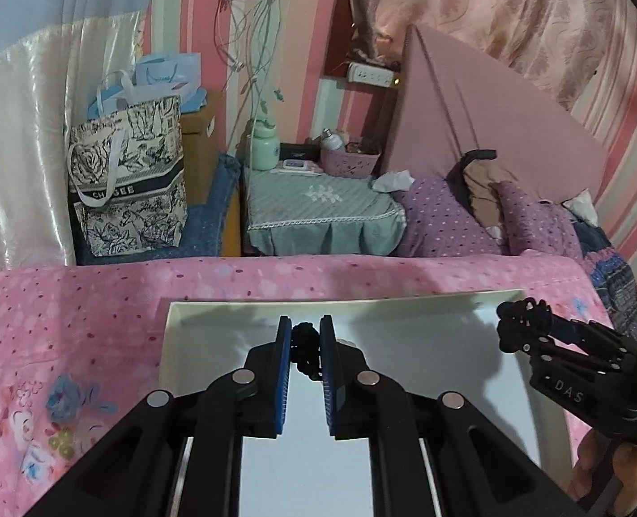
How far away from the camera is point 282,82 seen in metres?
0.727

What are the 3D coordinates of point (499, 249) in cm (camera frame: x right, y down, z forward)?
(58.7, -2.9, 75.8)

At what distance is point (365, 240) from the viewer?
2.656 ft

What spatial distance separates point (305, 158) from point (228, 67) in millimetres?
414

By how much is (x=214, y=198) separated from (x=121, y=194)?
32.3cm

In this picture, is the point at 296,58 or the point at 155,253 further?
the point at 296,58

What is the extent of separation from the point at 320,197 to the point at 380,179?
224 mm

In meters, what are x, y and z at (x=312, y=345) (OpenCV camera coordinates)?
(-0.002, 0.038, 0.116)

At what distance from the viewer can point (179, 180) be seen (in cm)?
52.8

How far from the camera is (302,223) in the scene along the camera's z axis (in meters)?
0.727

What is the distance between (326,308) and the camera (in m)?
0.194

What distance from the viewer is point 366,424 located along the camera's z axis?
6.1cm

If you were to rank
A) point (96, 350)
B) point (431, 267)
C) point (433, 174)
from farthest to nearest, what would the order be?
point (433, 174) → point (431, 267) → point (96, 350)

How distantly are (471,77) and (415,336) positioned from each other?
3.097ft

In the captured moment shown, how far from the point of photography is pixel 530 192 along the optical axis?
0.980m

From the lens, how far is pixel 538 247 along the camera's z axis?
650 mm

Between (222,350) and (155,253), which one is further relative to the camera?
(155,253)

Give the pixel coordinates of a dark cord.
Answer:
[305,345]
